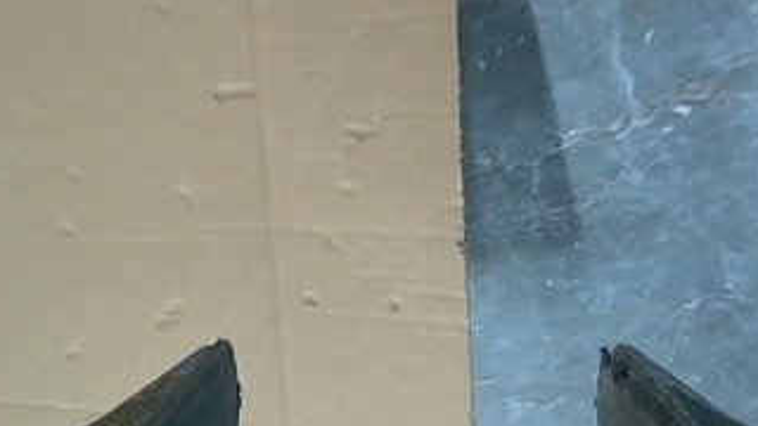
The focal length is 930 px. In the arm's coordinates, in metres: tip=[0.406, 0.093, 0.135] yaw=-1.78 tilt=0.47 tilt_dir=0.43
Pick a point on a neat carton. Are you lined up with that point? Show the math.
Neat carton: pixel (65, 65)
Where the gripper would land: (546, 108)
Gap right in the image ≈ -0.138 m
Gap up in the image ≈ 0.005 m
Image right, in the arm's axes = (cos(yaw), sin(yaw)) = (cos(-1.78), sin(-1.78)) = (-0.208, -0.978)
Image up, in the arm's axes = (-sin(yaw), cos(yaw)) = (0.978, -0.208)
Move = gap right × image right + gap up × image up = -0.138 × (-0.208, -0.978) + 0.005 × (0.978, -0.208) = (0.034, 0.134) m
Target = tip + move = (0.406, 0.093) + (0.034, 0.134) = (0.440, 0.227) m
Distance to move = √(0.034² + 0.134²) = 0.138 m
Lined up (within 0.02 m)? 0.138 ≥ 0.02, so no
